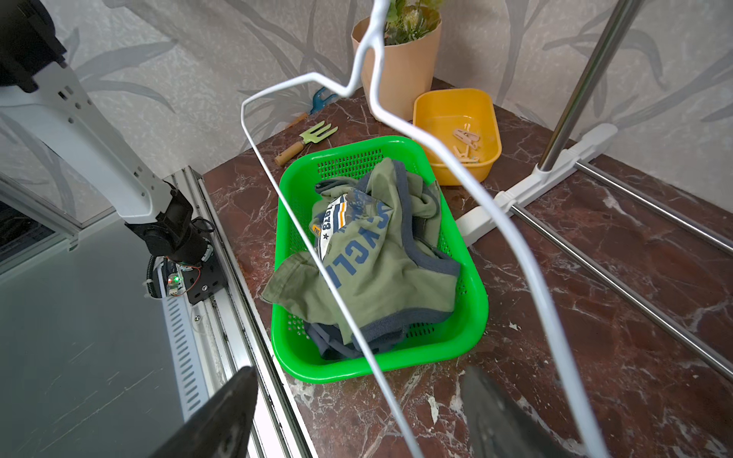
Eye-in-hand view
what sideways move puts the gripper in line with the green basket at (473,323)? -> 0.129 metres to the right.
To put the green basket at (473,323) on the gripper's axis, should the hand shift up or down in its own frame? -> Down.
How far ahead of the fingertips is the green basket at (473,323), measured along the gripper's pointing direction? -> 0.156 metres.
